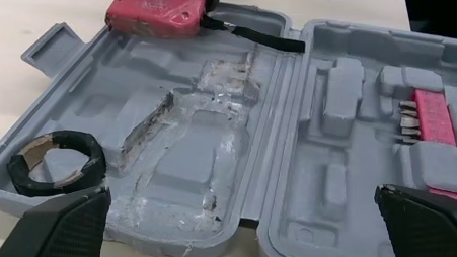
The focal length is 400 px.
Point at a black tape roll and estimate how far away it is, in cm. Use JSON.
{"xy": [28, 157], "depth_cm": 19.4}
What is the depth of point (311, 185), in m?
0.184
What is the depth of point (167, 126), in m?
0.217
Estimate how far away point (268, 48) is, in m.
0.264
